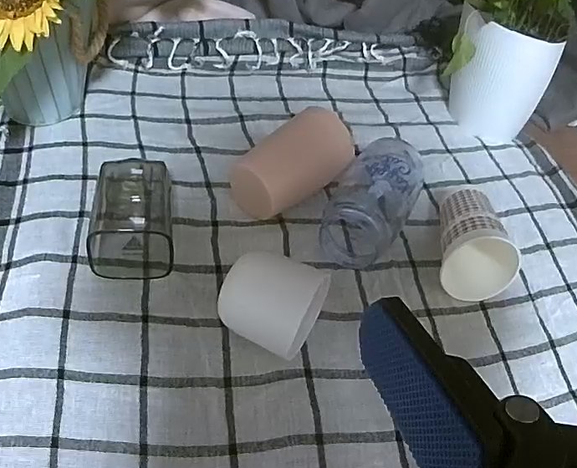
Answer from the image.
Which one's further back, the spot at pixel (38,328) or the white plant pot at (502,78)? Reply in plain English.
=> From the camera's viewpoint, the farther of the spot at pixel (38,328) and the white plant pot at (502,78) is the white plant pot at (502,78).
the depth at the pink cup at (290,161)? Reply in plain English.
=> In this image, the depth of the pink cup at (290,161) is roughly 454 millimeters.
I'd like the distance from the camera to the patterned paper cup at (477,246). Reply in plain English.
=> The distance between the lens and the patterned paper cup at (477,246) is 410 millimeters.
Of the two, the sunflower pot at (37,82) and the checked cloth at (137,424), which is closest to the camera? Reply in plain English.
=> Of the two, the sunflower pot at (37,82) and the checked cloth at (137,424), the one nearest the camera is the checked cloth.
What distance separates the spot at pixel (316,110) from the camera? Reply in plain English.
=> The depth of the spot at pixel (316,110) is 482 millimeters.
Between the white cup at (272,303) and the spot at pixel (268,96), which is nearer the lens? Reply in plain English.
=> Of the white cup at (272,303) and the spot at pixel (268,96), the one nearer the lens is the white cup at (272,303).
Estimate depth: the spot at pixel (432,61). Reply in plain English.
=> The spot at pixel (432,61) appears at a camera distance of 703 millimeters.
